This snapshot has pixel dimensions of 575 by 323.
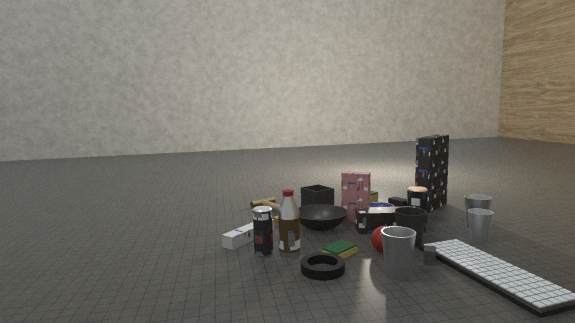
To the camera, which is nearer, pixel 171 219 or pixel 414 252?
pixel 414 252

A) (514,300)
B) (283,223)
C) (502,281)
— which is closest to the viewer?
(514,300)

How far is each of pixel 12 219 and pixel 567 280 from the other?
5.995ft

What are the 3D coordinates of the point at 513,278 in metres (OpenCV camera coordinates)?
(0.500, 0.259, 0.791)

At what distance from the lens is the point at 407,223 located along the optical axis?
39.66 inches

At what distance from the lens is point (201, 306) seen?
0.746 meters

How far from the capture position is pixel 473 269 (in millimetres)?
844

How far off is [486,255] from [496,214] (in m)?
0.465

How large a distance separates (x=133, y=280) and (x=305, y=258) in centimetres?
42.5

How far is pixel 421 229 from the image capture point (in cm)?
101.6

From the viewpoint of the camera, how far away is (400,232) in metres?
0.875

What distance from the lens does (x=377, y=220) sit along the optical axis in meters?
1.132

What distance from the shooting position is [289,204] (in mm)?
961

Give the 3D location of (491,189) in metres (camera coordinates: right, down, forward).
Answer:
(0.957, 0.131, 1.681)

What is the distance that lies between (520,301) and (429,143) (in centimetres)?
68.9

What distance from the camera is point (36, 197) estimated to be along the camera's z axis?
1.798m

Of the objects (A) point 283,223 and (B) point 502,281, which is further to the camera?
(A) point 283,223

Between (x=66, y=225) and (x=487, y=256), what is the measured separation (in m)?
1.381

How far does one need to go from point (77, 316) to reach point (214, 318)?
28.3cm

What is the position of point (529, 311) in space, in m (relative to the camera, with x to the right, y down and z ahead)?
(0.466, 0.289, 0.691)

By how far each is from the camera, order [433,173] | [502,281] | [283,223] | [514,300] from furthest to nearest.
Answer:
[433,173] → [283,223] → [502,281] → [514,300]

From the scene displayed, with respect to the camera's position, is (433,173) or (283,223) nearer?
(283,223)

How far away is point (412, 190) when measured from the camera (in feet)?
3.937
